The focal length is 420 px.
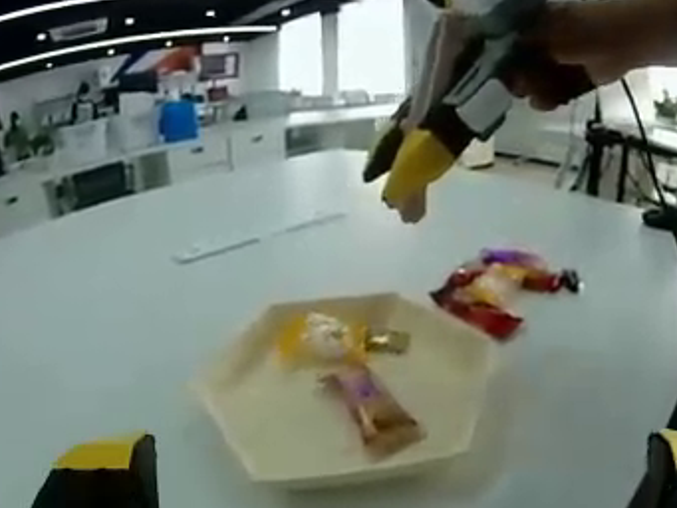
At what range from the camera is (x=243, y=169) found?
47.18 inches

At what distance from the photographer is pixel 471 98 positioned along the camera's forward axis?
8.88 inches

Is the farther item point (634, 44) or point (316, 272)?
point (316, 272)

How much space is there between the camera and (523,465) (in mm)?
220

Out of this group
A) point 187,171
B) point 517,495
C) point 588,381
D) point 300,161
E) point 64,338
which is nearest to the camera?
point 517,495

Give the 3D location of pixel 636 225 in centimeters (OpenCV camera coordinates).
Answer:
(51.3, -5.3, 59.6)

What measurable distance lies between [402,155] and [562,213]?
56.0 centimetres

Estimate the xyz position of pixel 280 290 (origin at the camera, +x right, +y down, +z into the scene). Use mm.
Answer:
(-66, 41, 475)

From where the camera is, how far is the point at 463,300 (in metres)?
0.40

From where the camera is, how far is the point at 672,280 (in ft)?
1.33

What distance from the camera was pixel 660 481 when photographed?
0.220ft

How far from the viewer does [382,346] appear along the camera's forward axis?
1.128 ft

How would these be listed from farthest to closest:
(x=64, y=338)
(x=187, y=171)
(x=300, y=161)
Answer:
(x=187, y=171) > (x=300, y=161) > (x=64, y=338)

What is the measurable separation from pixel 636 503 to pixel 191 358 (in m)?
0.37

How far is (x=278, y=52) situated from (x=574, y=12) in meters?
6.56

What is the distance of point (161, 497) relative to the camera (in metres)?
0.22

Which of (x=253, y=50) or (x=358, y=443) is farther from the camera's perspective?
(x=253, y=50)

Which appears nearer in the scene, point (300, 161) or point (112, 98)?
point (300, 161)

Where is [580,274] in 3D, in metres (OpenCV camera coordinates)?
(0.293, 0.025, 0.449)

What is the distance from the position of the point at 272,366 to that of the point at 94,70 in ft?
24.13

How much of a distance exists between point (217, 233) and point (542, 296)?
19.95 inches

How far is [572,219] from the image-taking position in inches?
25.03

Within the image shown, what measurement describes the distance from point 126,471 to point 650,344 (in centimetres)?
40.8
